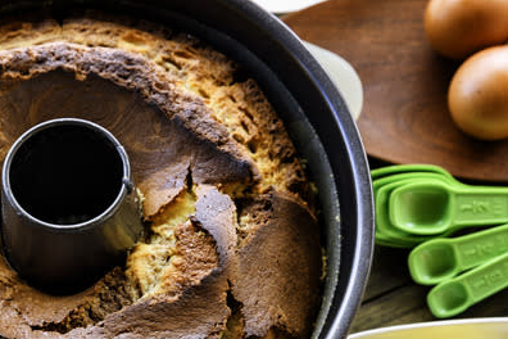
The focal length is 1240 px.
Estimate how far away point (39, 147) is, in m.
0.507
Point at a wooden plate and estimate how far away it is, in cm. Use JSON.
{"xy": [426, 81], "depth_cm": 64.7}
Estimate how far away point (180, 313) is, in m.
0.492
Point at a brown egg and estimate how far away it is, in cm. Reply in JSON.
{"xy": [474, 12], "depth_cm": 61.9}
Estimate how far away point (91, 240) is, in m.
0.493
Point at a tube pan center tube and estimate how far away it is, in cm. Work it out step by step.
Pixel: (67, 204)
Edges: (66, 293), (69, 118)
Size in pixels = sqrt((69 - 66)^2 + (293 - 118)^2) = 175 px
Real size: about 7.1 cm
Distance = focal length * real size / size in pixels = 1240 * 7.1 / 175 = 50.3 cm
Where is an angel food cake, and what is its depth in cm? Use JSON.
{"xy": [110, 330], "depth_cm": 48.9}
